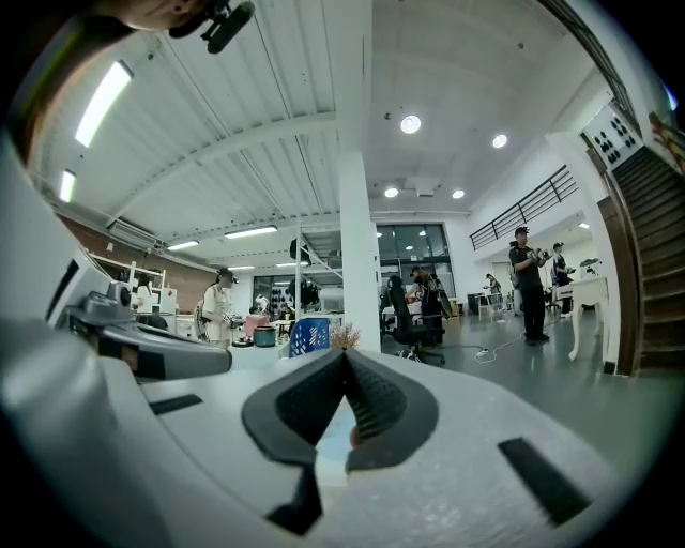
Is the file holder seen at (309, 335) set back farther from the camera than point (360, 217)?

No

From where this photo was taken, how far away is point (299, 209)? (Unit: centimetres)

The depth is 294.8cm.

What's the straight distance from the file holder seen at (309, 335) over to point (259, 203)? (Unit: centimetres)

~294.2cm

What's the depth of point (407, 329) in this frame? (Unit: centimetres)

175.7cm or so.

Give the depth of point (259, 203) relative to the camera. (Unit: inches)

104.7in.

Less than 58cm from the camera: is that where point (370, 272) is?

No

